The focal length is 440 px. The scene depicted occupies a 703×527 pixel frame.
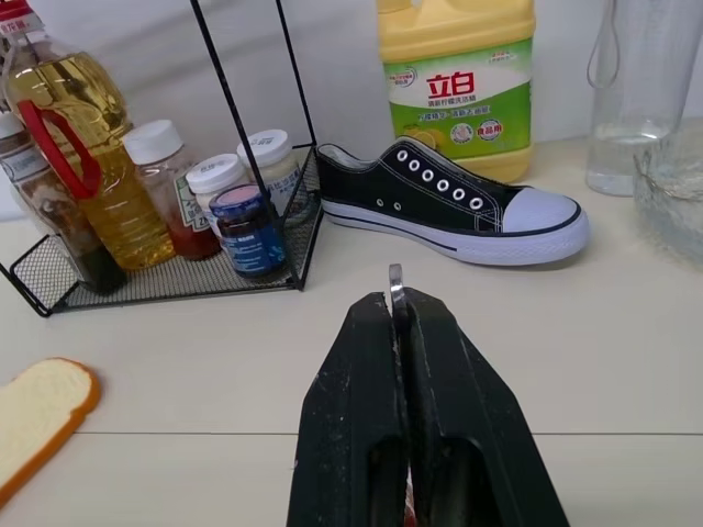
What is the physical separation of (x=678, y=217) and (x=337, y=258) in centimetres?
27.7

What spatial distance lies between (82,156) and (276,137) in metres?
0.19

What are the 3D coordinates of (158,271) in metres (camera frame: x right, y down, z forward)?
(-0.208, 0.009, 0.481)

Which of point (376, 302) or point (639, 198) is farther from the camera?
point (639, 198)

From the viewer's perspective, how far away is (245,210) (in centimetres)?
38.0

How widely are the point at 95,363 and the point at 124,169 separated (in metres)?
0.19

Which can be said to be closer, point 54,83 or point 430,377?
point 430,377

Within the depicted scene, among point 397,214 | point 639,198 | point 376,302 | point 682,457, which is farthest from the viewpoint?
point 397,214

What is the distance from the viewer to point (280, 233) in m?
0.38

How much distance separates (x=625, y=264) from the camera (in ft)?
1.11

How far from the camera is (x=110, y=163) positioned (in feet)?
1.41

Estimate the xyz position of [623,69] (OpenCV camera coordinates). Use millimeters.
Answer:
(228, -159, 353)

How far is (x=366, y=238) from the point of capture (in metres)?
0.45

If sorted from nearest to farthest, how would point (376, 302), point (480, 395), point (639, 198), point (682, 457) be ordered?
point (480, 395)
point (376, 302)
point (682, 457)
point (639, 198)

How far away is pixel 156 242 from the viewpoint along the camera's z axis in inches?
18.76

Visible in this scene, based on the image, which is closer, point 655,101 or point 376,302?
point 376,302

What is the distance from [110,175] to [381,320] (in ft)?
1.44

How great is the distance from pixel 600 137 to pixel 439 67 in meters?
0.16

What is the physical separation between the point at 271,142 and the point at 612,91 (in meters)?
0.31

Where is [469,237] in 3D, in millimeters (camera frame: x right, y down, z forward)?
(103, -21, 363)

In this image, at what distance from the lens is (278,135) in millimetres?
451

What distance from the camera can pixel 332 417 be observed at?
0.06 meters

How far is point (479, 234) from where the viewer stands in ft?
1.17
